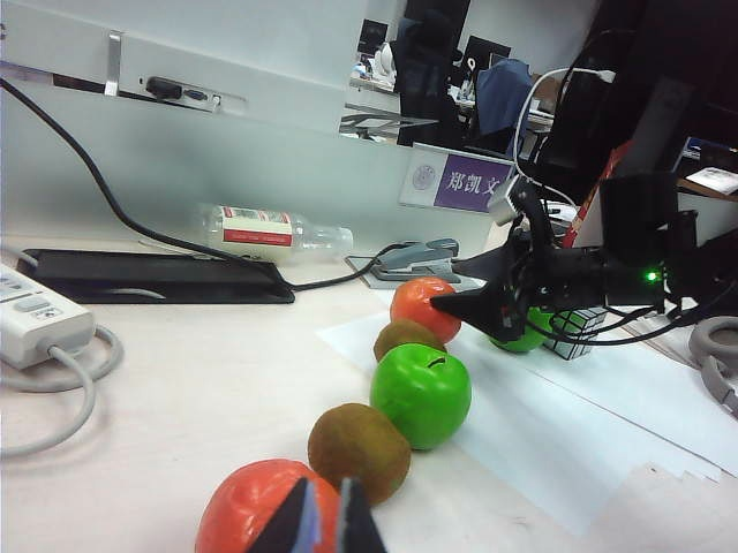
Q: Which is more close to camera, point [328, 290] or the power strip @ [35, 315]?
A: power strip @ [35, 315]
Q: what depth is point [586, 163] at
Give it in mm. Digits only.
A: 1096
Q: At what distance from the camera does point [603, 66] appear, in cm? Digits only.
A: 103.5
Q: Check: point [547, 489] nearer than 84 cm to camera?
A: Yes
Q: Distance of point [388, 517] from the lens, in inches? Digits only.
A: 13.9
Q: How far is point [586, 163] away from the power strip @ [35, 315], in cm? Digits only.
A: 102.2
